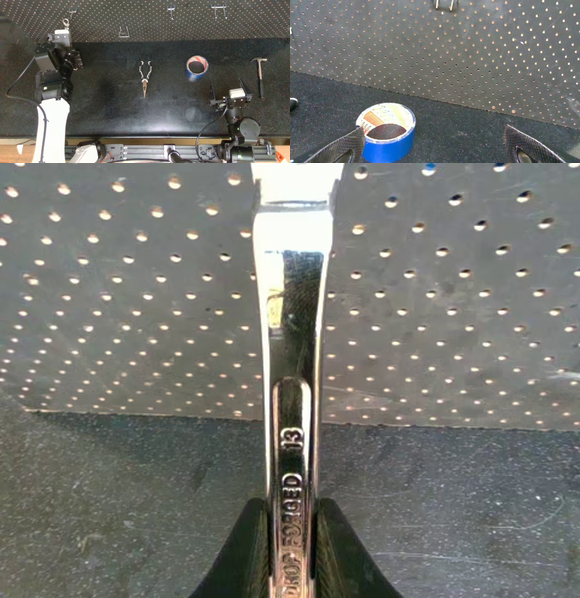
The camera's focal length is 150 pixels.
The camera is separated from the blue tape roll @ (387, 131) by 280 mm.
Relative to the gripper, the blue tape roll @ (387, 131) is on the left.
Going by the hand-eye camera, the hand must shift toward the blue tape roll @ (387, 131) down.
